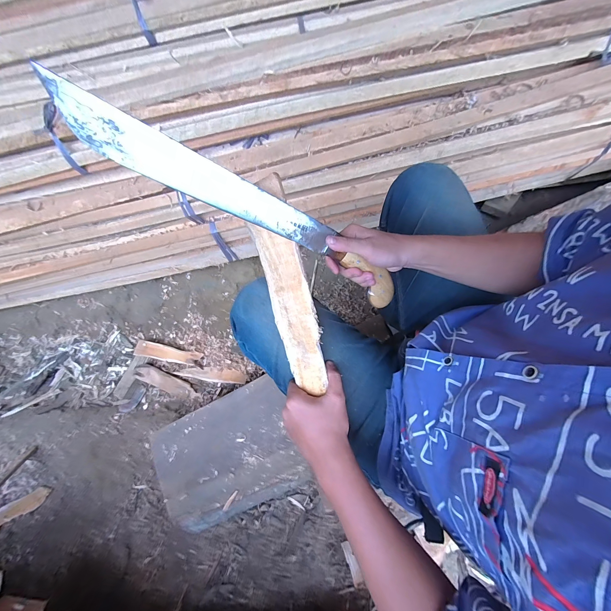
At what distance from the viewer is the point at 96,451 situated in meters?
0.91

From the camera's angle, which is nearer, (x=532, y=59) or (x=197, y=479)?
(x=532, y=59)

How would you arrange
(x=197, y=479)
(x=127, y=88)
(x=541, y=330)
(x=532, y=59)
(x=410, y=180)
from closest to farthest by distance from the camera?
(x=541, y=330), (x=410, y=180), (x=532, y=59), (x=127, y=88), (x=197, y=479)

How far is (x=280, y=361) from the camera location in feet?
1.24

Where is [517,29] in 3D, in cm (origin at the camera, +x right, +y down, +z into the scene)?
(42.2, -54.9, 52.1)

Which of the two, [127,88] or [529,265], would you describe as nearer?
[529,265]

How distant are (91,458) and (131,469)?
0.15 metres

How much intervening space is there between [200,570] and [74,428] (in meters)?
0.63

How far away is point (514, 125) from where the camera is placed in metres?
0.59

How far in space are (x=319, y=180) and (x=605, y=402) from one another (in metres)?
0.65

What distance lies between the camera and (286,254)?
0.34 m

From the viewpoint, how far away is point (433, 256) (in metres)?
0.35

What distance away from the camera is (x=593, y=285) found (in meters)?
0.22

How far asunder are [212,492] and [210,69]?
3.528 ft

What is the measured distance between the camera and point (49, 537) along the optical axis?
2.733 feet

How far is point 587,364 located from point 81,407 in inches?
52.67

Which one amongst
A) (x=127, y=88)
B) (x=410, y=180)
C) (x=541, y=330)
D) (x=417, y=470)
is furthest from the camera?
(x=127, y=88)

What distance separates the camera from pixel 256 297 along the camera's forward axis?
0.38 meters

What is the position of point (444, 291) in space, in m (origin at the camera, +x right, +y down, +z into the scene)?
(0.239, -0.025, 0.450)

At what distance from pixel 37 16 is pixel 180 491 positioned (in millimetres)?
1277

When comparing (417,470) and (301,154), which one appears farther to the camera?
(301,154)

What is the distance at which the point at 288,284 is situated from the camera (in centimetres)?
34.6

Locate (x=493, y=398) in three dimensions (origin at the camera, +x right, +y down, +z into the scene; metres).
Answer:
(0.168, 0.083, 0.235)
